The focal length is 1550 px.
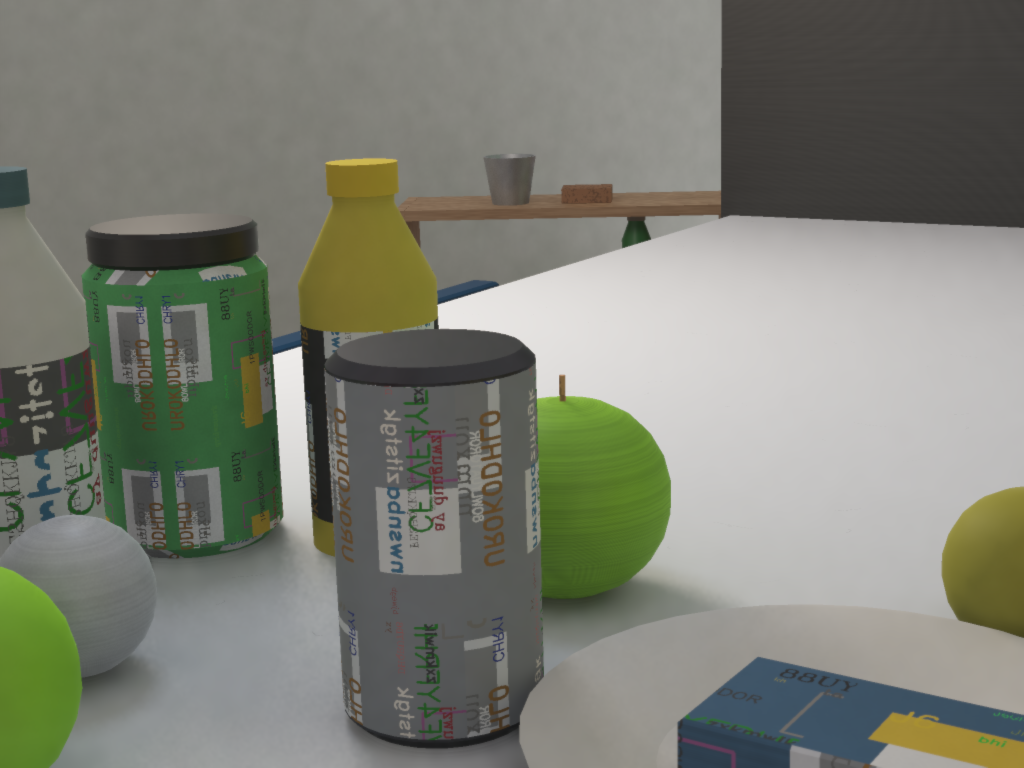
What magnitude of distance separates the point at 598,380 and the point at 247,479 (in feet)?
1.139

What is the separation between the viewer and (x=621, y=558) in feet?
1.892

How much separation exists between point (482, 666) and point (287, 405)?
0.471m

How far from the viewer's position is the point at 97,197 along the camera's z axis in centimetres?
406.6

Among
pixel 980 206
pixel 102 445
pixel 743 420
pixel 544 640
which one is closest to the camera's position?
pixel 544 640

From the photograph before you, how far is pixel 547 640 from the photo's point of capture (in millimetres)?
565

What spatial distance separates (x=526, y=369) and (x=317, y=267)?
192 mm

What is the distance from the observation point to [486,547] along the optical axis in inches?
18.44

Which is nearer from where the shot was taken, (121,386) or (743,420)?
(121,386)

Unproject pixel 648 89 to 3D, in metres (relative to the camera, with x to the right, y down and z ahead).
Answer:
(0.473, -1.021, 5.369)

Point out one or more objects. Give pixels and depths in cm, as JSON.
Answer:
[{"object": "can", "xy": [436, 533], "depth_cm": 46.3}]

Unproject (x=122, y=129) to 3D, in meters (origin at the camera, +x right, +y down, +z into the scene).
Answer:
(-1.027, -0.671, 4.083)

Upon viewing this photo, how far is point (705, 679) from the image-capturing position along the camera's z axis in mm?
509

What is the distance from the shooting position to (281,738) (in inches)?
19.42

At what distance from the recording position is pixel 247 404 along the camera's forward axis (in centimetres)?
65.7

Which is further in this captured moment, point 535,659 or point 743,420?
point 743,420

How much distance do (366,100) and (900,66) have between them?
314.9 cm

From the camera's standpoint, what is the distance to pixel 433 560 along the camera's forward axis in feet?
1.525
